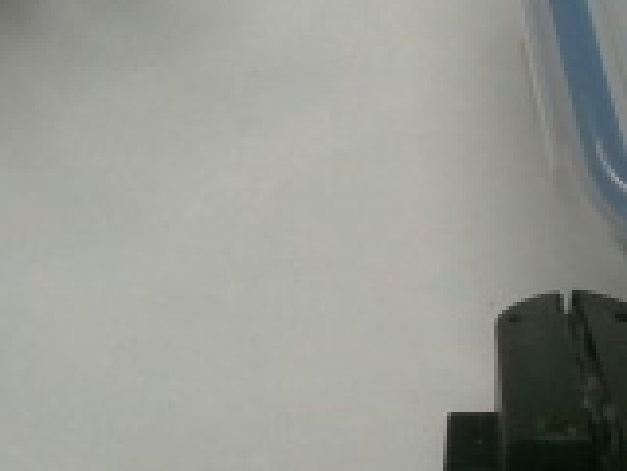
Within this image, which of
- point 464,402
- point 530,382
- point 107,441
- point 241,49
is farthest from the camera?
point 241,49

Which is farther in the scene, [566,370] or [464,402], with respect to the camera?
[464,402]

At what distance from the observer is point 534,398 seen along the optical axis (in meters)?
0.08

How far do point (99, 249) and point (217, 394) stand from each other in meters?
0.05

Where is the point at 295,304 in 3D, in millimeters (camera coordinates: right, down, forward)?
(-3, 13, 165)

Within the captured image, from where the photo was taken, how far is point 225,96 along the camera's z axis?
211 mm

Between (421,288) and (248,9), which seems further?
(248,9)

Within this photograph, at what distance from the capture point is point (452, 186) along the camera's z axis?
0.16 m

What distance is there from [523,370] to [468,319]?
0.06m

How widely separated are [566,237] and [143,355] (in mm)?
86

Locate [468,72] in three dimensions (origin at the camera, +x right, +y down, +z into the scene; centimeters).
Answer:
(3.2, -3.4, 17.8)

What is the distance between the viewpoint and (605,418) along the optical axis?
0.07 meters

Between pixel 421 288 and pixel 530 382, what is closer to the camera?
pixel 530 382

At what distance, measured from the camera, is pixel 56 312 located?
0.641 feet

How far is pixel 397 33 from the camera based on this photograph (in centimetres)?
19.6

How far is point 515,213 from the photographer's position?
0.500ft

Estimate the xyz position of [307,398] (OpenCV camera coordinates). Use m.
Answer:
(-0.001, 0.029, 0.152)

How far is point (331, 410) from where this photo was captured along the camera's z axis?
14.8cm

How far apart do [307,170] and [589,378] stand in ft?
0.36

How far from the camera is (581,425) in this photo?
7.3 centimetres

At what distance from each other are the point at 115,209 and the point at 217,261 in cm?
3.6

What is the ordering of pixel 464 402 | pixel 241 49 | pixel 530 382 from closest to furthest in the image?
pixel 530 382 → pixel 464 402 → pixel 241 49

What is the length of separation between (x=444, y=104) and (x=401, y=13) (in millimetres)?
32
